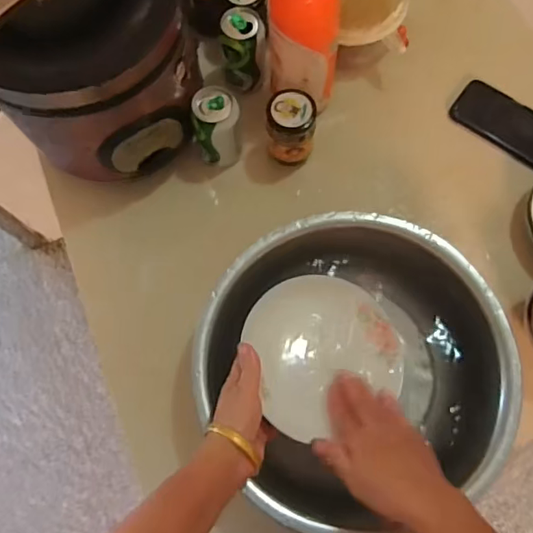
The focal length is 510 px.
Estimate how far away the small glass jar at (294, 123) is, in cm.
68.6
